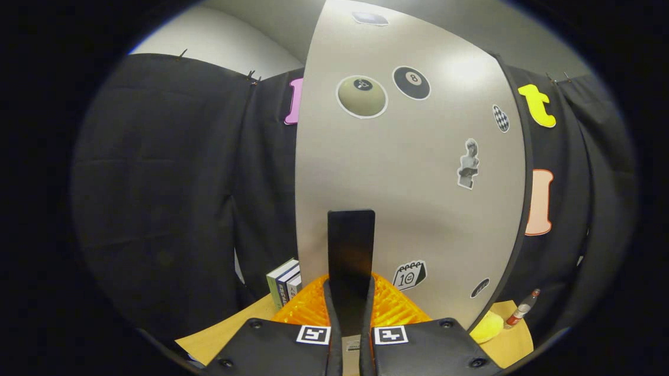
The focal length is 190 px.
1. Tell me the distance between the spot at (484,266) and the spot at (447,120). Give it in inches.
9.1
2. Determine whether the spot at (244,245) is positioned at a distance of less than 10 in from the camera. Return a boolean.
false
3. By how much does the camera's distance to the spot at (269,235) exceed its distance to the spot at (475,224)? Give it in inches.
23.7
